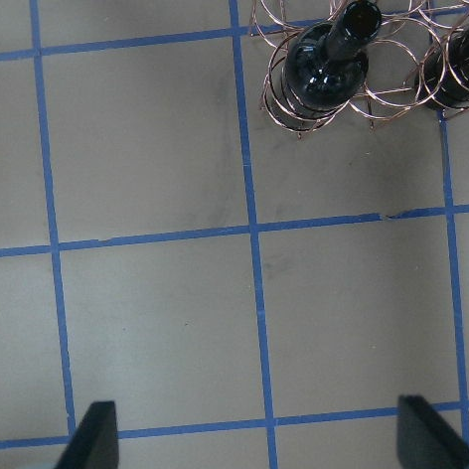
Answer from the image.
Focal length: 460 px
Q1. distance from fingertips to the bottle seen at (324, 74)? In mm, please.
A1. 298 mm

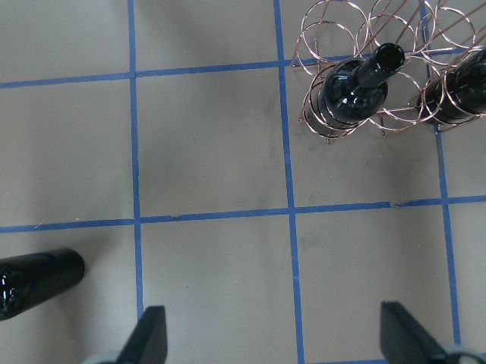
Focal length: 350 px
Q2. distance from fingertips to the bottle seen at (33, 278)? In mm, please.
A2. 385 mm

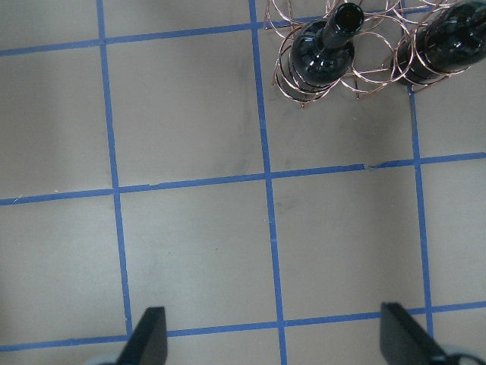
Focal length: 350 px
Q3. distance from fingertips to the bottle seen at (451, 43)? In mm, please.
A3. 386 mm

